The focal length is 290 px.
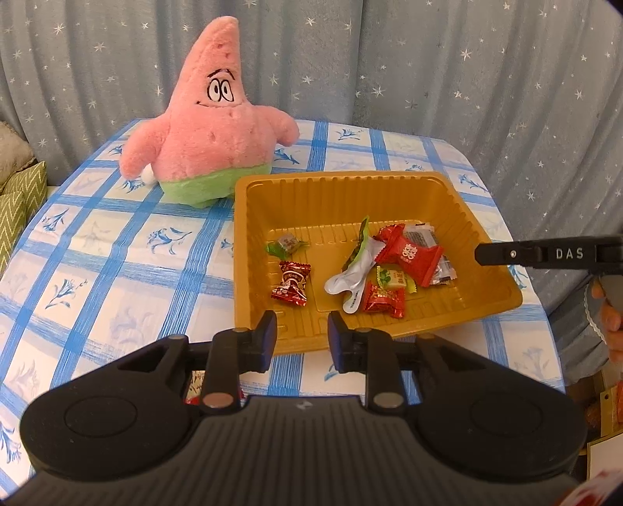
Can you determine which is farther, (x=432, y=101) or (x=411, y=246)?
(x=432, y=101)

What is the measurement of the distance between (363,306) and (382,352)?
207 millimetres

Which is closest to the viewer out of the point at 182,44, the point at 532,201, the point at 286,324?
the point at 286,324

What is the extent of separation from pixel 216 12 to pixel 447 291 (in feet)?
2.25

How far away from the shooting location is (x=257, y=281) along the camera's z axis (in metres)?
0.26

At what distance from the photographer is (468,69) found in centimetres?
48.4

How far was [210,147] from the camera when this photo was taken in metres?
0.30

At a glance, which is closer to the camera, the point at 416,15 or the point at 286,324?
the point at 286,324

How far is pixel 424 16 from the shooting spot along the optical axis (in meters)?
0.43

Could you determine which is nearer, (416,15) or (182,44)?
(416,15)

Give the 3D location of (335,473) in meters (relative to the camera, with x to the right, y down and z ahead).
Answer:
(0.006, 0.040, 0.040)

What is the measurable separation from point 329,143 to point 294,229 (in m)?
0.25

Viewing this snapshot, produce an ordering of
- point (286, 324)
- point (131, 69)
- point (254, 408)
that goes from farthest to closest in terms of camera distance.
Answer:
point (131, 69) > point (286, 324) > point (254, 408)

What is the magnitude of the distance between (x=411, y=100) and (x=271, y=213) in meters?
0.49

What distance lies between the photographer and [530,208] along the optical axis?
72.6 cm

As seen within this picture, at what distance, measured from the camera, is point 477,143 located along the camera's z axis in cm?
62.7

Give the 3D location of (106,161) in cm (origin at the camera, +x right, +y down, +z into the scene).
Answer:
(-39.8, -17.2, 47.0)

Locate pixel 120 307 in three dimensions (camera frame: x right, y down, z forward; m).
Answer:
(-0.208, 0.068, 0.276)

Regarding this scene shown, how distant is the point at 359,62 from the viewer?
0.55m

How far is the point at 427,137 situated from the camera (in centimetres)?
59.2

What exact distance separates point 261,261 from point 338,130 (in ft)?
1.29

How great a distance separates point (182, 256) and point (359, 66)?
1.801 feet

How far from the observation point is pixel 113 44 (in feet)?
1.55
